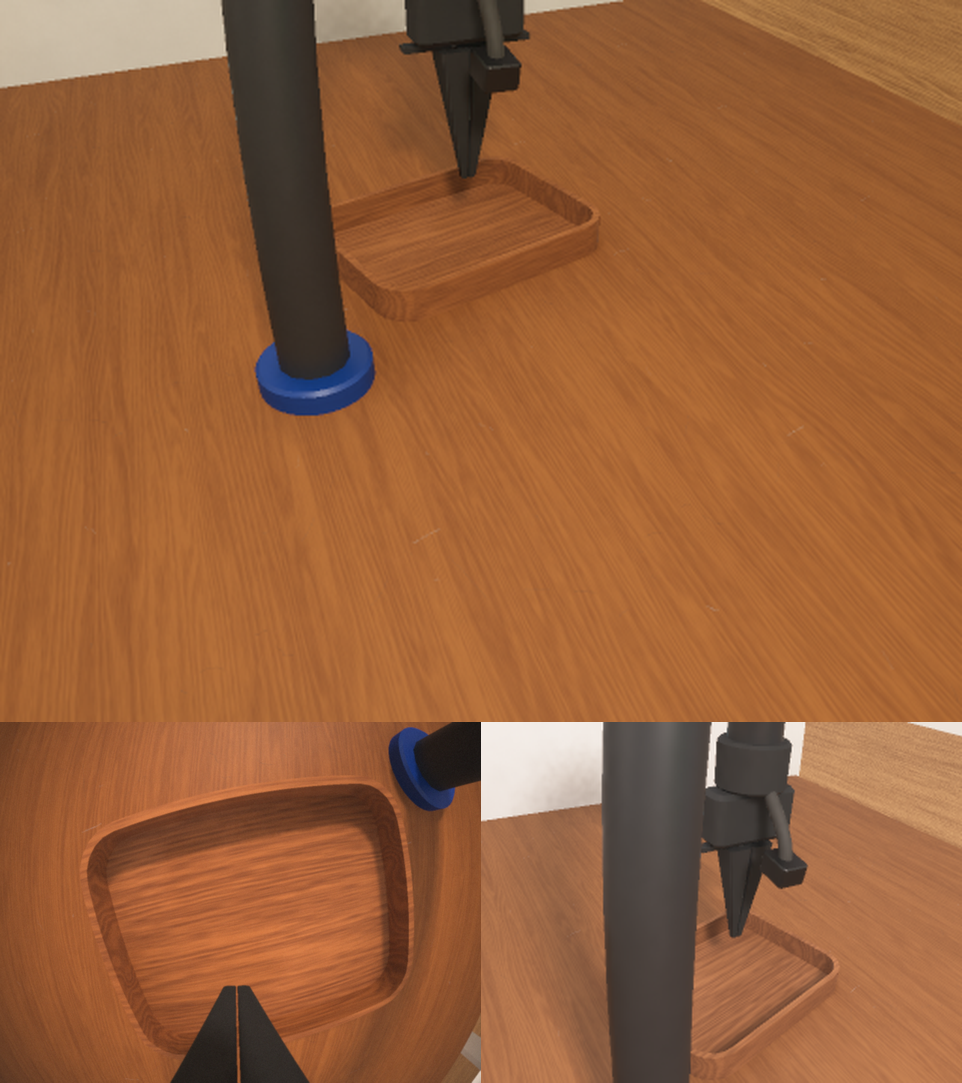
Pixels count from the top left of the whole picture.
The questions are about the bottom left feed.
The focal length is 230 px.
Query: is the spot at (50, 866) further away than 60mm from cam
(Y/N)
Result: Y
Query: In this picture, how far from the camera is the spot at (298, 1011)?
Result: 180mm
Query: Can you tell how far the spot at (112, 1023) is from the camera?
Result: 176mm
